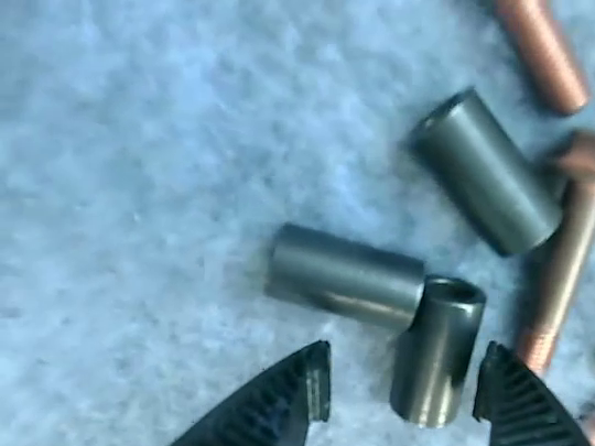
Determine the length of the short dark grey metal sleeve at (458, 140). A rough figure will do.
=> 4 cm.
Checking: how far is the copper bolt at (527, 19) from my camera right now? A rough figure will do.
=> About 10 cm.
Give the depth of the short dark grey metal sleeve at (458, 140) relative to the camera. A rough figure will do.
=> It's 10 cm away.
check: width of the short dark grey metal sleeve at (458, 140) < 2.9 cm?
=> yep
